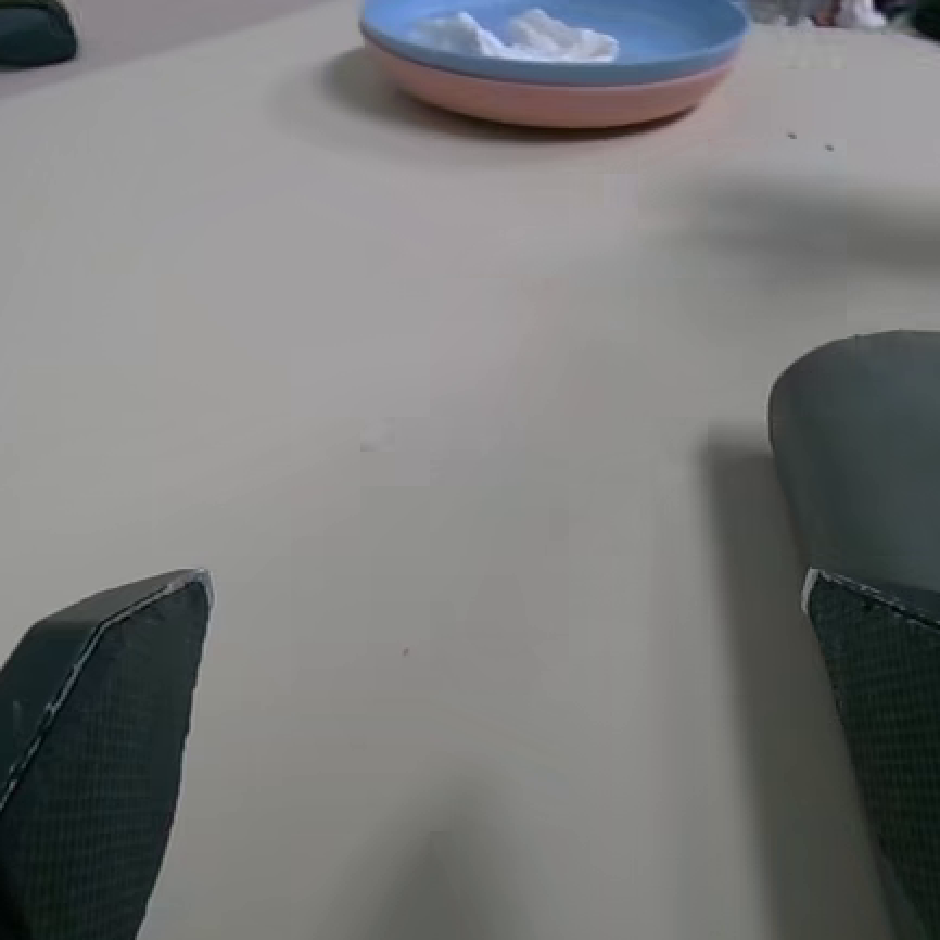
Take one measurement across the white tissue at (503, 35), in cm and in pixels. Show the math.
Actual size ≈ 10.4 cm
Edges: (417, 35), (608, 35)
Size in the image = 608 - 417 = 191 px
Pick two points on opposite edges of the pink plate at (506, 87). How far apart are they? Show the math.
Actual size ≈ 14.1 cm
Edges: (396, 81), (701, 99)
Size in the image = sqrt((701 - 396)^2 + (99 - 81)^2) = 306 px
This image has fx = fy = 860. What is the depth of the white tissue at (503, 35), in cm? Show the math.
Depth = focal length * actual size / size in the image = 860 * 10.4 / 191 = 46.8 cm
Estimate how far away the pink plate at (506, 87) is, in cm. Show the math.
Depth = focal length * actual size / size in the image = 860 * 14.1 / 306 = 39.6 cm
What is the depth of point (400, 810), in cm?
14.7
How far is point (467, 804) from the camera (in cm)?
14.8
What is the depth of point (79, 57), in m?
0.500
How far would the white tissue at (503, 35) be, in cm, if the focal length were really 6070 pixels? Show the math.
Depth = focal length * actual size / size in the image = 6070 * 10.4 / 191 = 330.5 cm
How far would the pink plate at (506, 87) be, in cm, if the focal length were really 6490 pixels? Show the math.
Depth = focal length * actual size / size in the image = 6490 * 14.1 / 306 = 299.0 cm
